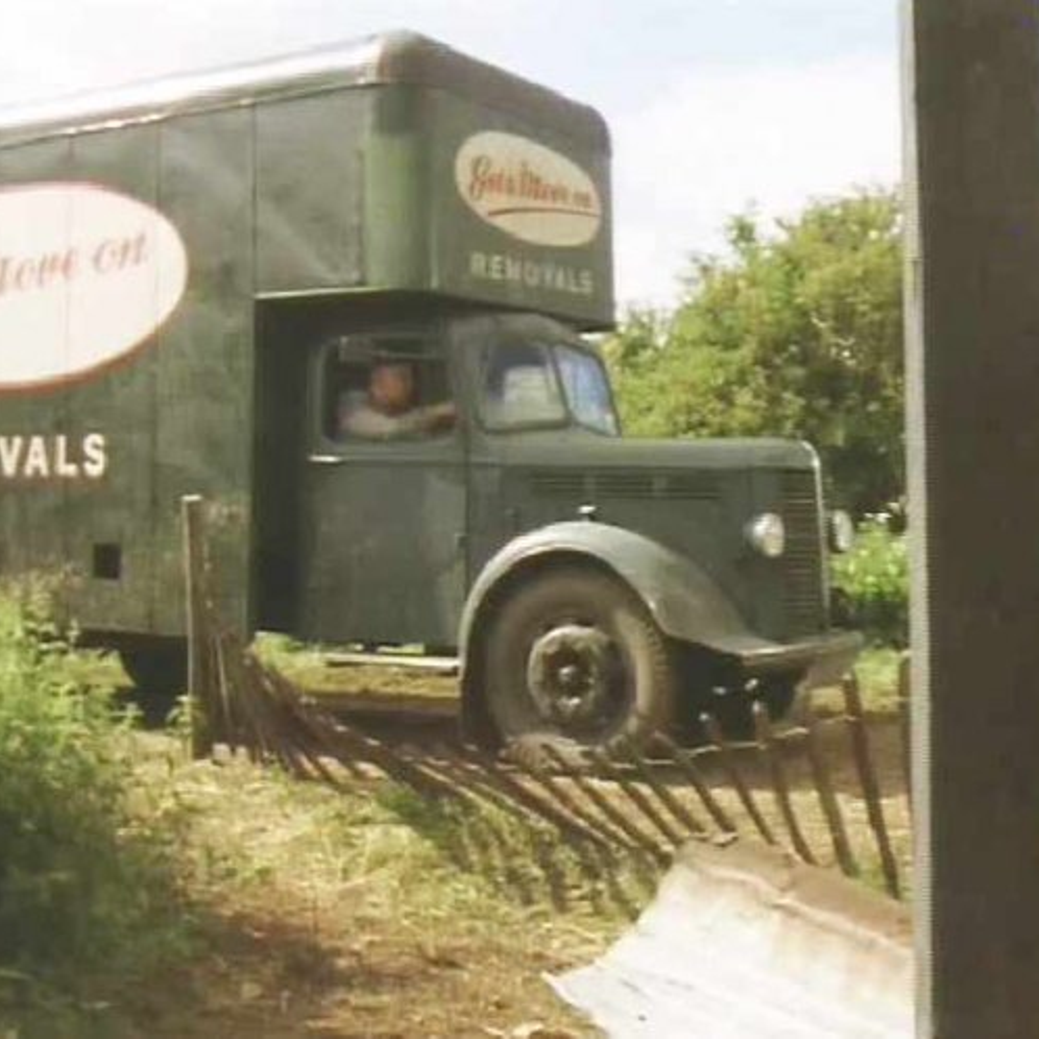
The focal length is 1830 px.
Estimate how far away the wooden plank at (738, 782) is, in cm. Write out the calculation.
Edges: (710, 719), (767, 843)
True span ≈ 39.9 cm
Span in the image = √((767 - 710)² + (843 - 719)²) = 136 px
Depth = focal length · true span / span in the image = 1830 · 39.9 / 136 = 536.9 cm
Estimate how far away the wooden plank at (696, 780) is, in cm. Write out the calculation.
Edges: (665, 738), (734, 831)
True span ≈ 34.0 cm
Span in the image = √((734 - 665)² + (831 - 738)²) = 116 px
Depth = focal length · true span / span in the image = 1830 · 34.0 / 116 = 536.4 cm
